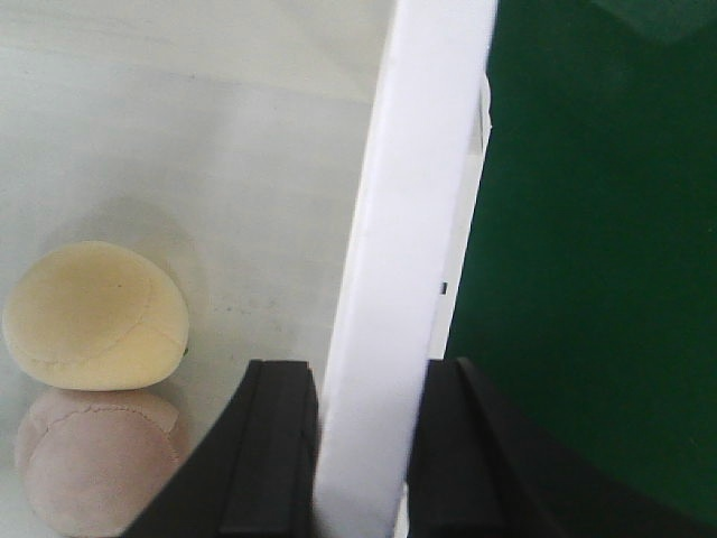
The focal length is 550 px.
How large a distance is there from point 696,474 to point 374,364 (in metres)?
0.37

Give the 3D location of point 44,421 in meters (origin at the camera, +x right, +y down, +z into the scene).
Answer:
(-0.147, 0.080, 0.263)

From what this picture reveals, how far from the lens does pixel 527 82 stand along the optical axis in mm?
378

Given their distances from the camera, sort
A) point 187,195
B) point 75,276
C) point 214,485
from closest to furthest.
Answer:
1. point 214,485
2. point 75,276
3. point 187,195

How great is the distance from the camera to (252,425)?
0.09 meters

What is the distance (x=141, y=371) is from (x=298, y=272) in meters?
0.10

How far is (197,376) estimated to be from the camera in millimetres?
319

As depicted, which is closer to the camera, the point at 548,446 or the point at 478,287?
the point at 548,446

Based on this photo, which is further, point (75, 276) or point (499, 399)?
point (75, 276)

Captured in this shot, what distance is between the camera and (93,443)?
25.5 cm

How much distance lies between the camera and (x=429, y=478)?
0.08m

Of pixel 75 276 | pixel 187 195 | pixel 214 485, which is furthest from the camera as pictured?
pixel 187 195

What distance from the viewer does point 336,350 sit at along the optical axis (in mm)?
85

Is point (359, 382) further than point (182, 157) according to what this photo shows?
No

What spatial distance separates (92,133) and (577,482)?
1.171 feet

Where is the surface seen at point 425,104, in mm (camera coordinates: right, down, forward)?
(10, -22, 82)

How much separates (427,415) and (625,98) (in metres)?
0.34

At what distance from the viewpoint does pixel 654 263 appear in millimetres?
360

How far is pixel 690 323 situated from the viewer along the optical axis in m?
0.35

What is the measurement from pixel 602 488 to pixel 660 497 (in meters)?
0.33

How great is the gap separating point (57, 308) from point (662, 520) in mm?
265

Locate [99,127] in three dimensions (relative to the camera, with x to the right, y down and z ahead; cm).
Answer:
(-16.2, -7.8, 35.2)

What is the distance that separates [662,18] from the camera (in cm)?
35.9
